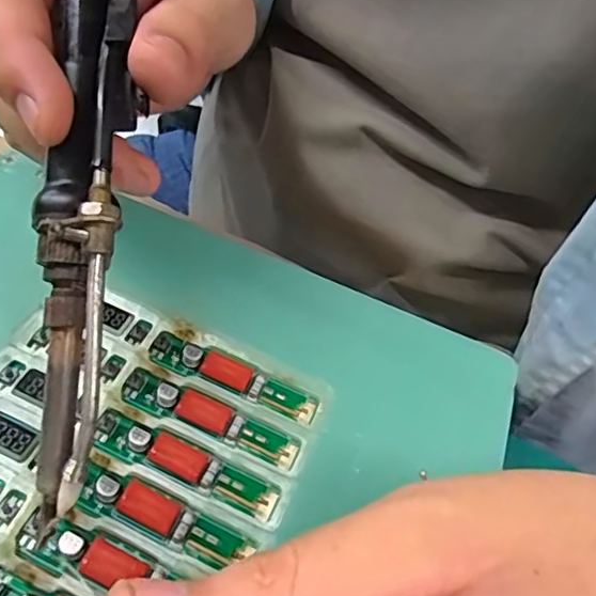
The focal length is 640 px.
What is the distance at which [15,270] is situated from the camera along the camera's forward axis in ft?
0.711

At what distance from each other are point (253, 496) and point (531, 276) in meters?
0.136

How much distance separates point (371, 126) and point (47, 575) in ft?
0.630

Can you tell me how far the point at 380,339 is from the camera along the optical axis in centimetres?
23.5

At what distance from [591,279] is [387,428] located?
0.266 ft

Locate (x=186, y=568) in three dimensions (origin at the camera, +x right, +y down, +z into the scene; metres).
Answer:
(-0.030, 0.069, 0.170)

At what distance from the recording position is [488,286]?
0.855ft

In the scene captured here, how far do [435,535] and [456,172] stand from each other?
15.8 cm

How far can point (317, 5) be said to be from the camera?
0.255m

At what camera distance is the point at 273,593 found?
11.6 cm

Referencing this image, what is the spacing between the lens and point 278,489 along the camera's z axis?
0.191 m

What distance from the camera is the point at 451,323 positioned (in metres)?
0.283

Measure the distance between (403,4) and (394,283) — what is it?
0.114 meters

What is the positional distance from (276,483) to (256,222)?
0.520 feet

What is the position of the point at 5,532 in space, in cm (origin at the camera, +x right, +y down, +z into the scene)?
(-7.6, 6.0, 16.5)

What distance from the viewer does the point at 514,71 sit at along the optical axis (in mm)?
206

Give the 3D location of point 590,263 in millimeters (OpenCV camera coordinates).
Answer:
(92, -12, 212)

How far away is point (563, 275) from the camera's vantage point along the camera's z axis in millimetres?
223
